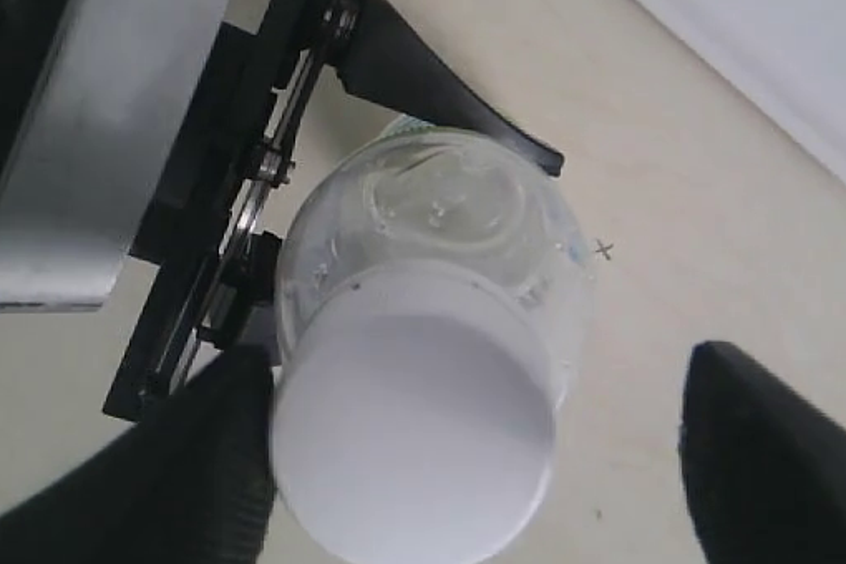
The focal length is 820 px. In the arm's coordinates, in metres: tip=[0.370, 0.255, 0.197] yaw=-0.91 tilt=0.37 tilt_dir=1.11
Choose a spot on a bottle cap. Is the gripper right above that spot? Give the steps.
Bottle cap: pixel (412, 448)
Spot straight below the gripper: (484, 405)
Offset right in the picture ≈ -0.008 m
Offset up in the picture ≈ -0.004 m
Picture right, in the arm's axes = (cos(yaw), sin(yaw)) = (cos(-0.91), sin(-0.91)) = (0.614, -0.790)
Picture up, in the arm's axes = (-sin(yaw), cos(yaw)) = (0.790, 0.614)
Move = offset right · picture right + offset up · picture up = -0.008 · (0.614, -0.790) + (-0.004) · (0.790, 0.614) = (-0.008, 0.004) m
Goal = tip + move = (0.370, 0.255) + (-0.008, 0.004) = (0.362, 0.259) m
Distance to move = √((-0.008)² + 0.004²) = 0.009 m
Lined up (within 0.02 m)? 0.009 < 0.02, so yes
